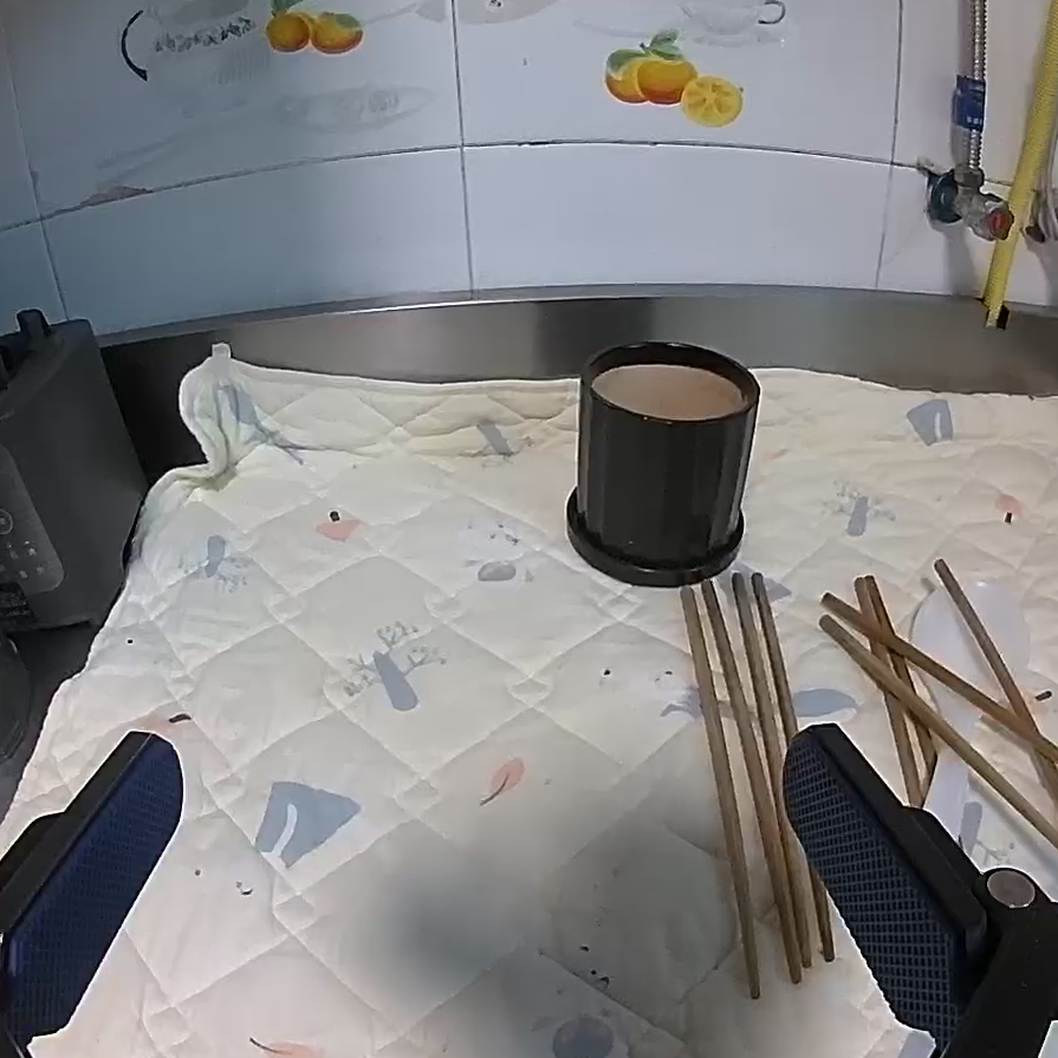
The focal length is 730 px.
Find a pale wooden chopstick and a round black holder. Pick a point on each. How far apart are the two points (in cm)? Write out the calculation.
Pale wooden chopstick: pixel (698, 647), depth ~ 38.0 cm
Round black holder: pixel (690, 428), depth ~ 36.2 cm
Difference in the image plane ~ 11.6 cm
Depth difference = 38.0 - 36.2 = 1.8 cm
Straight-line distance = sqrt(difference in the image plane**2 + depth difference**2) = sqrt(11.6**2 + 1.8**2) = 11.7 cm
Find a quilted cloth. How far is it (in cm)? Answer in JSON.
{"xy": [421, 978], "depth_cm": 24.9}
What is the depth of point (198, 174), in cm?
45.5
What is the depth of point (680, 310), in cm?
50.5
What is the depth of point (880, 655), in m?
0.358
